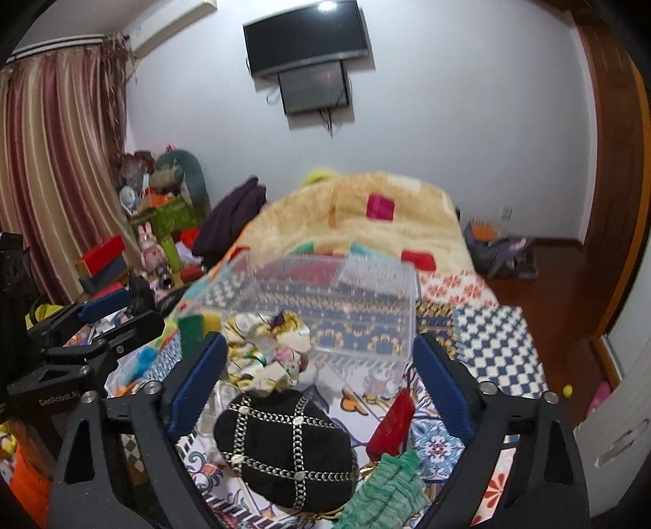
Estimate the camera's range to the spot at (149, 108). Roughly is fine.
5 ft
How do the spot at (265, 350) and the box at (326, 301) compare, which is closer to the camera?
the spot at (265, 350)
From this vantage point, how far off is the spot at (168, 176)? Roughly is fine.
5 ft
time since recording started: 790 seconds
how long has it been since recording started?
it's been 790 seconds.
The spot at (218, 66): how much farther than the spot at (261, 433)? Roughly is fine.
3 ft
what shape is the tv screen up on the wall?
it's rectangular.
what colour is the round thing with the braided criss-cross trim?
it's black, with pale trim.
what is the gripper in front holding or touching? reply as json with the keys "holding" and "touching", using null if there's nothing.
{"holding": null, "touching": null}
